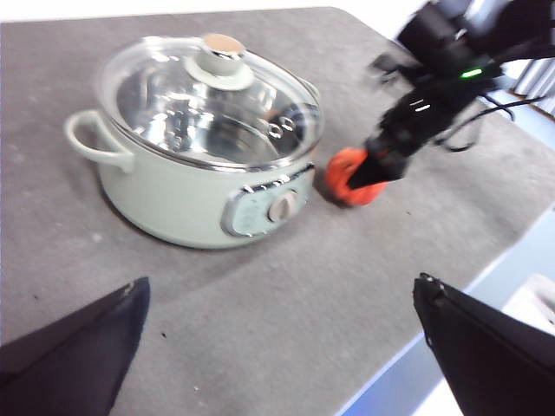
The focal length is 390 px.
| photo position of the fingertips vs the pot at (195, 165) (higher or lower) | lower |
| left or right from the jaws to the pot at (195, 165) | left |
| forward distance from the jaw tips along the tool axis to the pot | 222 mm |
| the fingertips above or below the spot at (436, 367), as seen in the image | above |
